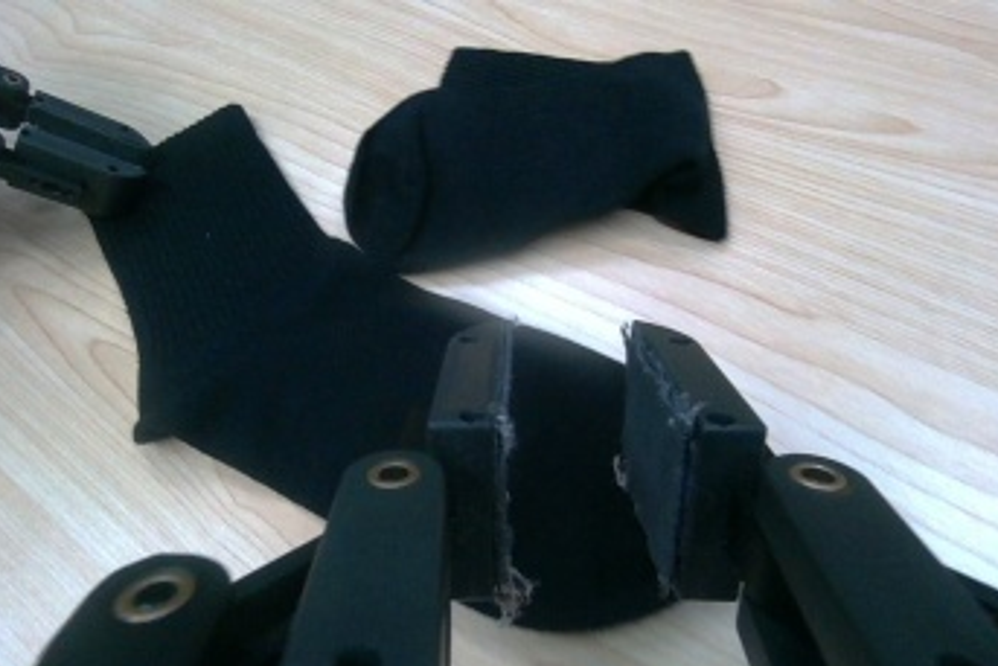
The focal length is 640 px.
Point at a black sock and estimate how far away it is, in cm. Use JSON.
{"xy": [545, 141], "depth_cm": 23.1}
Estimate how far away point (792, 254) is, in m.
0.21
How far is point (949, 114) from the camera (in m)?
0.23
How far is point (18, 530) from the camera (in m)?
0.19
